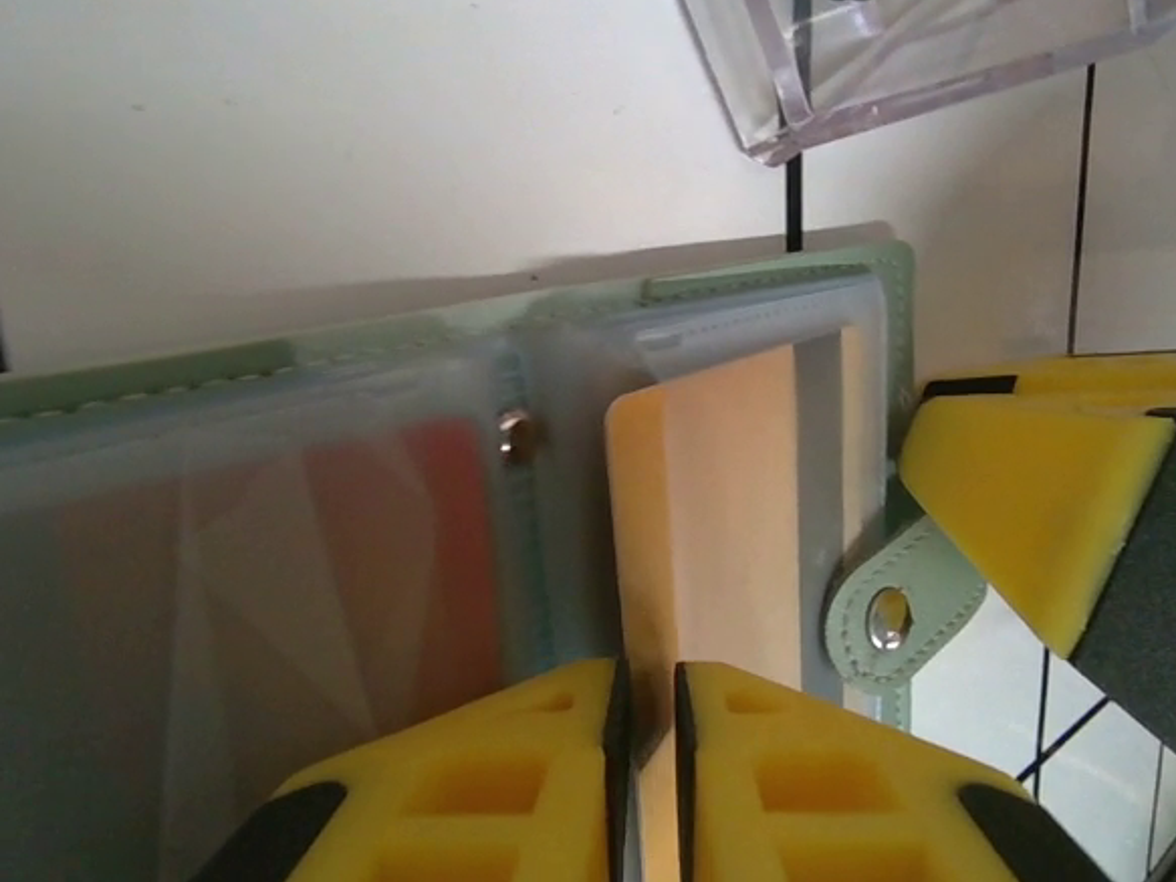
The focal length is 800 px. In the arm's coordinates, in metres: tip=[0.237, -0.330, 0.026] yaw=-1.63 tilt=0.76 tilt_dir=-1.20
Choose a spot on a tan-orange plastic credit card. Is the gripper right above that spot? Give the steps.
Tan-orange plastic credit card: pixel (731, 505)
Where the gripper would land: (652, 696)
Offset right in the picture: about 0.018 m
Offset up in the picture: about 0.018 m
Picture right, in the arm's axes = (cos(yaw), sin(yaw)) = (cos(-1.63), sin(-1.63)) = (-0.059, -0.998)
Picture up, in the arm's axes = (-sin(yaw), cos(yaw)) = (0.998, -0.059)
Move = offset right * picture right + offset up * picture up = 0.018 * (-0.059, -0.998) + 0.018 * (0.998, -0.059) = (0.017, -0.019) m
Target = tip + move = (0.237, -0.330) + (0.017, -0.019) = (0.254, -0.349) m
Length of the move = sqrt(0.017^2 + (-0.019)^2) = 0.025 m
Lined up (within 0.02 m)? 0.025 >= 0.02, so no
